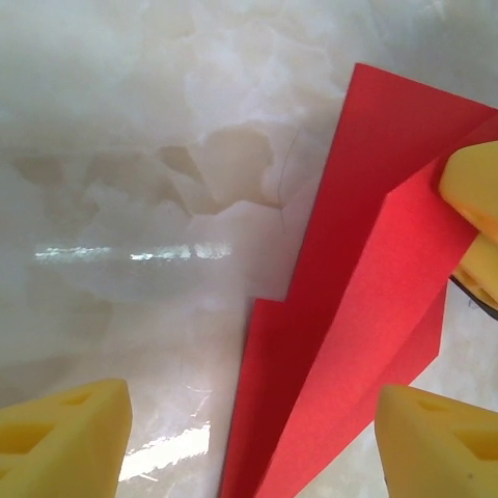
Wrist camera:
Input: how far should the hand go to the side and up or down to be in front of the folded red paper at (363, 311)
[A] 3.3 centimeters left / 0.2 centimeters up [B] 3.3 centimeters right / 0.2 centimeters up
Output: [B]
